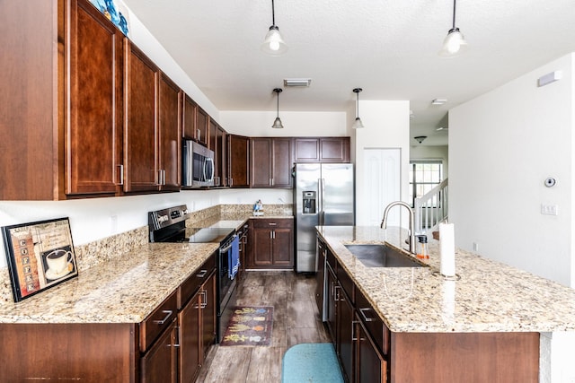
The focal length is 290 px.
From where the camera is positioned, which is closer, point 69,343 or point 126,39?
point 69,343

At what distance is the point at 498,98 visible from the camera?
3.96 m

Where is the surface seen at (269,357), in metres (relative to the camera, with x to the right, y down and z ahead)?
(-0.15, 1.34, 2.33)

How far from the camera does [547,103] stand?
3207 millimetres

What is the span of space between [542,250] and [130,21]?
4.65 m

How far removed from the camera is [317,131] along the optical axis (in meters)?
5.21

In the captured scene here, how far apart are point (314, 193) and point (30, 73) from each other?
370cm

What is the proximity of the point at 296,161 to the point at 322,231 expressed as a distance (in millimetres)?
2107

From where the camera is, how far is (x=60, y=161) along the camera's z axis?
112 centimetres

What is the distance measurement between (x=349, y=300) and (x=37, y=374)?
1489mm

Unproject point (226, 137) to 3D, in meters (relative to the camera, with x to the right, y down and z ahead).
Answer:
(-0.91, -0.81, 4.33)

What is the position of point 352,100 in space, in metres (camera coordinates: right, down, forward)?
(1.02, -1.43, 4.54)

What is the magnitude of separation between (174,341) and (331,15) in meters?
2.46

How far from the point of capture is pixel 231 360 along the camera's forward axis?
90.4 inches

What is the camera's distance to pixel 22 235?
130 cm

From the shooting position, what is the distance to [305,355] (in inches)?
92.0

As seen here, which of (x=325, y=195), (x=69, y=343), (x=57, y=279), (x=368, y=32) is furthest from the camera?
(x=325, y=195)

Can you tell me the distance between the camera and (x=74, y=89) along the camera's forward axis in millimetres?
1163

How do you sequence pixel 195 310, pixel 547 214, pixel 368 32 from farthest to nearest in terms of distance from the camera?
1. pixel 547 214
2. pixel 368 32
3. pixel 195 310

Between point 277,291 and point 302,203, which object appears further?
point 302,203

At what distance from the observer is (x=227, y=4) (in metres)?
2.10

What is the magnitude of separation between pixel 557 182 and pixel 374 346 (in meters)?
3.21

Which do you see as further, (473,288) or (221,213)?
(221,213)
